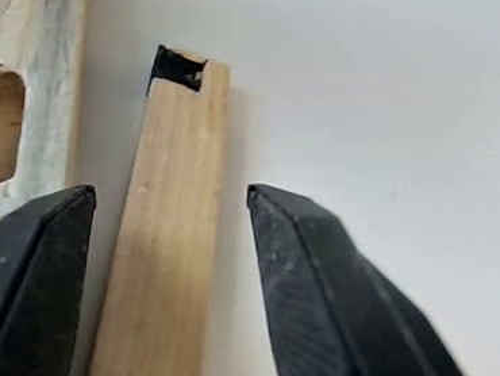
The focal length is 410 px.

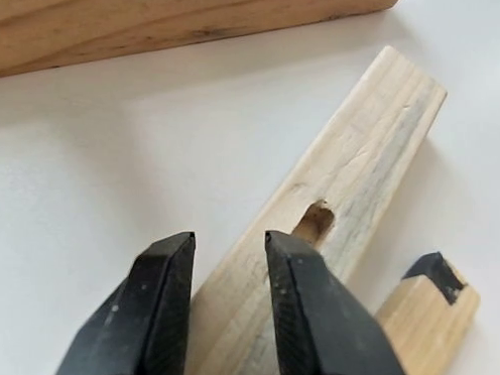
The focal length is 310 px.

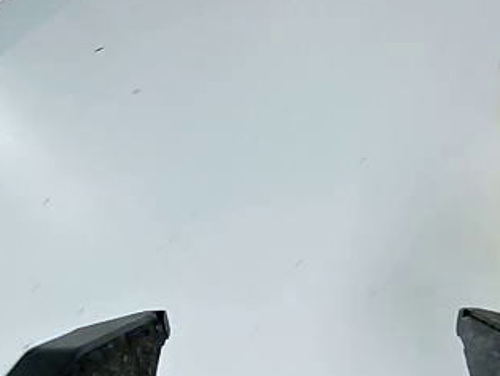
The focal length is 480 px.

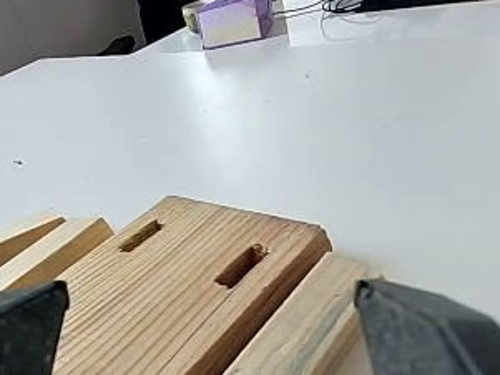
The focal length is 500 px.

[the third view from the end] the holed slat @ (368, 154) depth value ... 13cm
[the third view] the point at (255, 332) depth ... 14cm
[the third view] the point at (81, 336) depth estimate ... 8cm
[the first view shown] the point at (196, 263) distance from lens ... 11cm
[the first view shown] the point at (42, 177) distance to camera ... 9cm
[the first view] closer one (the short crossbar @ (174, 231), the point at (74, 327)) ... the point at (74, 327)
